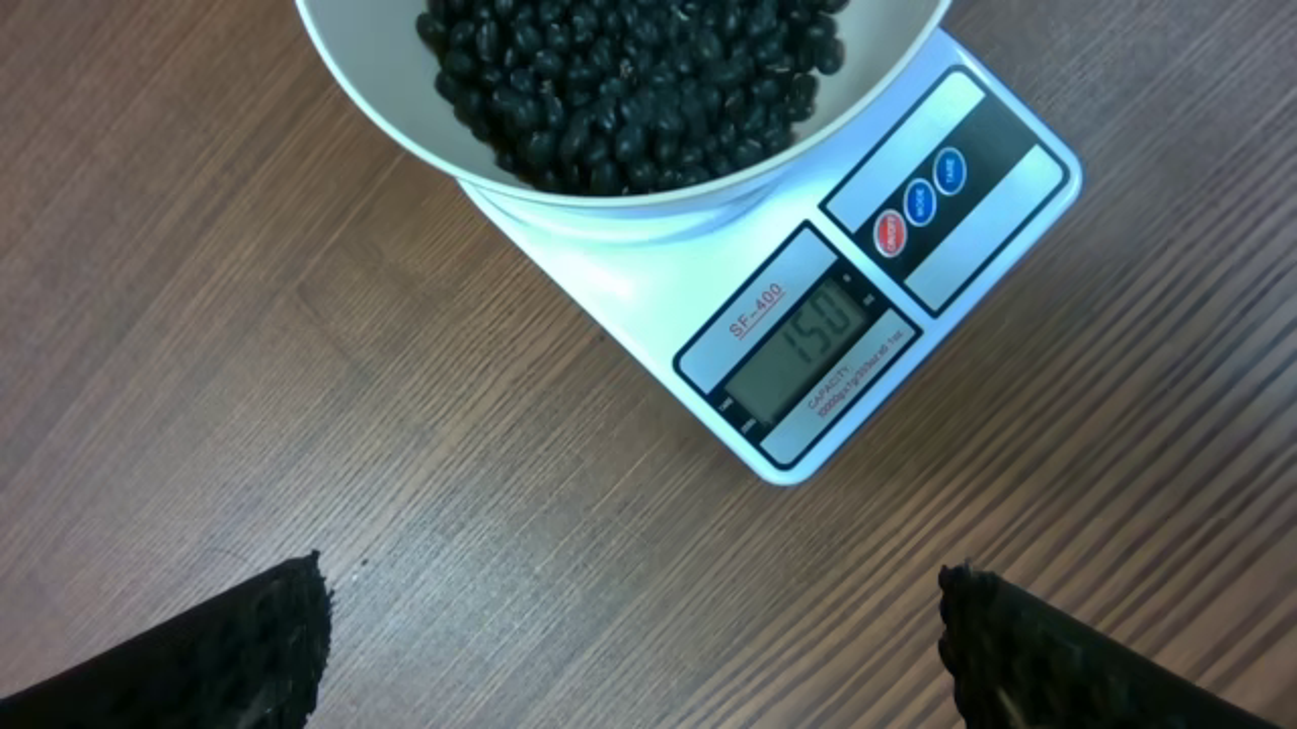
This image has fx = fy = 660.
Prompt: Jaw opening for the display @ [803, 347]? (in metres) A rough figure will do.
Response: 0.02 m

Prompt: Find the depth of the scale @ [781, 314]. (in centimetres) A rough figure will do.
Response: 22 cm

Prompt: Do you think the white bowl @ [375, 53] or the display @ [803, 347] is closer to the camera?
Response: the white bowl

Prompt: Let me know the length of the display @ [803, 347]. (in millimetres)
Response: 51 mm

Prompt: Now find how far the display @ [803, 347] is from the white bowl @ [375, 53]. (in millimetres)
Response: 156 mm

